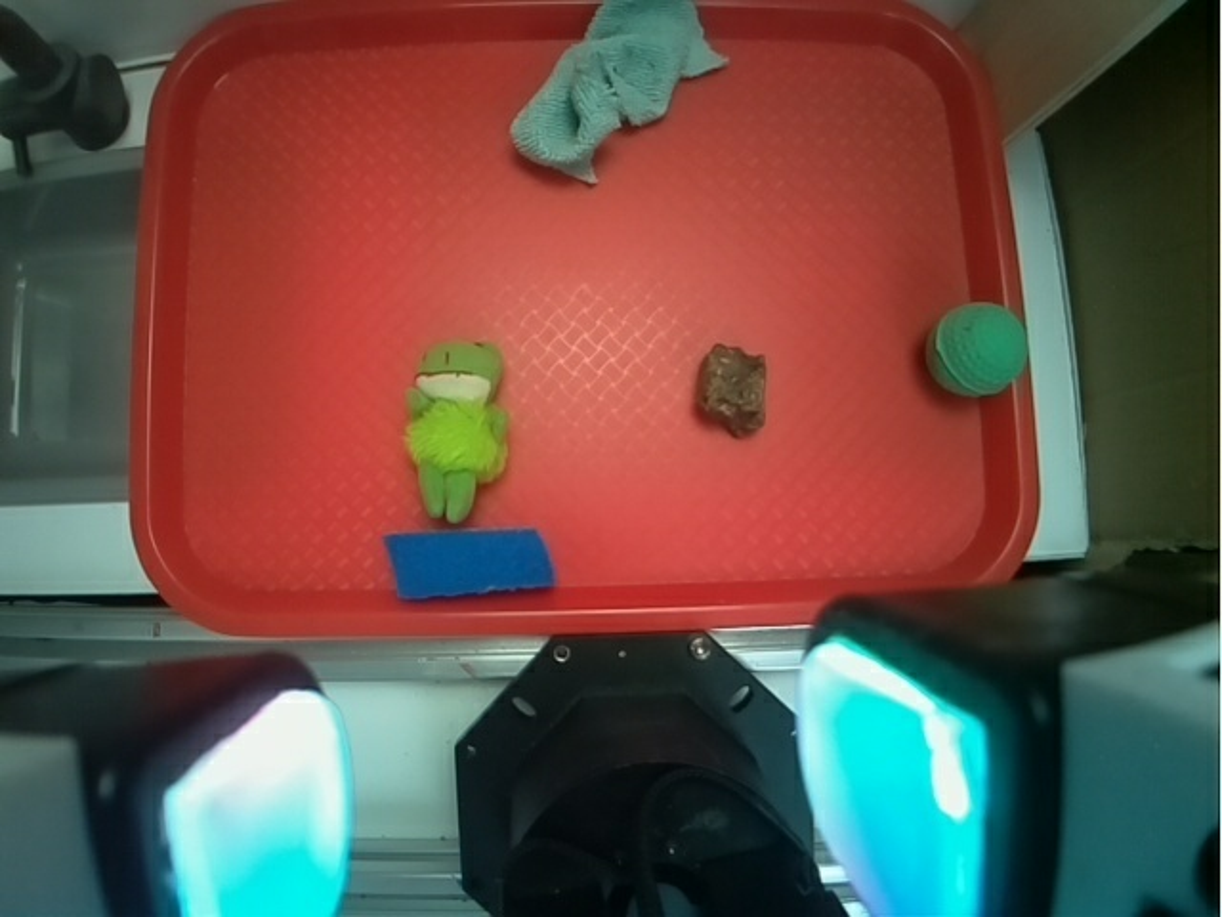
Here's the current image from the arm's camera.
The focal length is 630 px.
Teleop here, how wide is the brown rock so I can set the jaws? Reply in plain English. Close to 29 mm.
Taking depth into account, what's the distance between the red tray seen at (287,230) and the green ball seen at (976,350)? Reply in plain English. 316 mm or so.
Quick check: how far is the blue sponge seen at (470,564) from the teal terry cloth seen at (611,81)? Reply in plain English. Roughly 232 mm in a straight line.
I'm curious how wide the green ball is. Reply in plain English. Approximately 42 mm.
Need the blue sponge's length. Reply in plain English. Estimated 68 mm.
